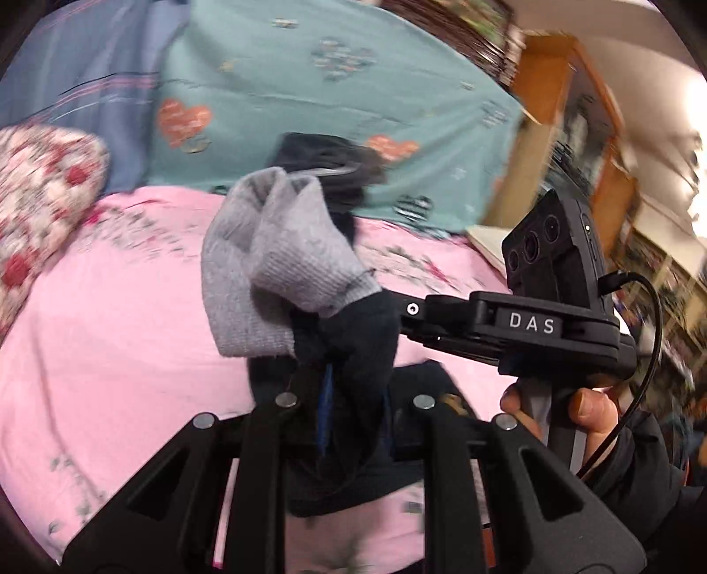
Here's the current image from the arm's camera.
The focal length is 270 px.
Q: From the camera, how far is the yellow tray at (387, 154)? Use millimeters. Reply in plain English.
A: There isn't a yellow tray in this view.
